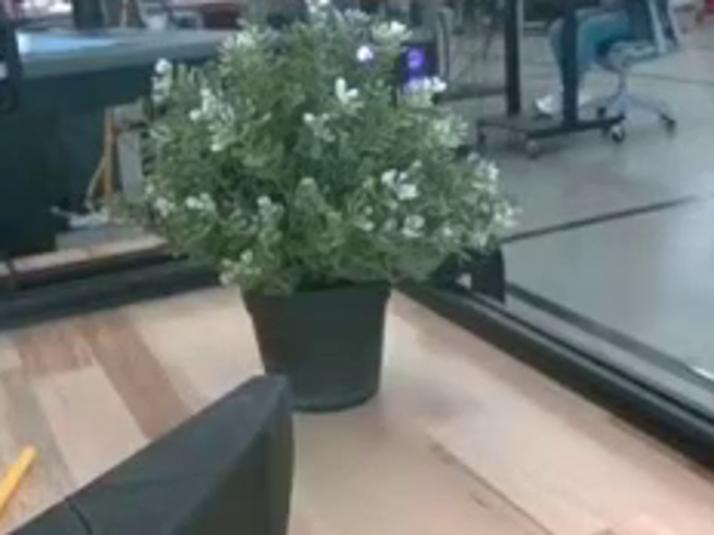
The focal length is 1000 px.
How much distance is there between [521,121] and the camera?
5.095m

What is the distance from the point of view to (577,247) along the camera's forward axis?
3566 millimetres

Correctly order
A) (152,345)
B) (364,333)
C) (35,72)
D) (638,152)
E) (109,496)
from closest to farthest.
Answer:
(109,496) < (364,333) < (152,345) < (35,72) < (638,152)

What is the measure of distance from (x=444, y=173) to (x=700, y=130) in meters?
4.917

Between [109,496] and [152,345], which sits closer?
[109,496]

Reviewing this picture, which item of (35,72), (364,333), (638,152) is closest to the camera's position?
(364,333)

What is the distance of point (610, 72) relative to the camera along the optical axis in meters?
5.577

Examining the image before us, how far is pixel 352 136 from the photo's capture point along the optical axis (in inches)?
19.87

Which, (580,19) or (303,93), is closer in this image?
(303,93)

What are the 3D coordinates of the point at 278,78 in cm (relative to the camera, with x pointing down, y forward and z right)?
(-9.6, 50.4, -3.9)

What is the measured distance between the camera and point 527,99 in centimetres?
520.9

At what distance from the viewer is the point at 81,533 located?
0.071 metres

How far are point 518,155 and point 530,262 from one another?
63.19 inches

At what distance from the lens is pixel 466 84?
515.1cm

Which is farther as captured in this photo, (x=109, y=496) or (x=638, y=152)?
(x=638, y=152)

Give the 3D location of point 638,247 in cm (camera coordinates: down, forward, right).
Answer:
(-7.3, 351.7, 101.0)

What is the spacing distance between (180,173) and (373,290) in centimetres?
12.2

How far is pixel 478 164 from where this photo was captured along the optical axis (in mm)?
531

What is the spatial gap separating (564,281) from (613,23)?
92.18 inches

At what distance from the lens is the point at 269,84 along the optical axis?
0.502 metres

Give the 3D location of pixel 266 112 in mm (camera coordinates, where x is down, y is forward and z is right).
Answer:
(-77, 496, -44)

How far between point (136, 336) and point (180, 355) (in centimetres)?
5.2

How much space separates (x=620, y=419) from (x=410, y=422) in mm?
114
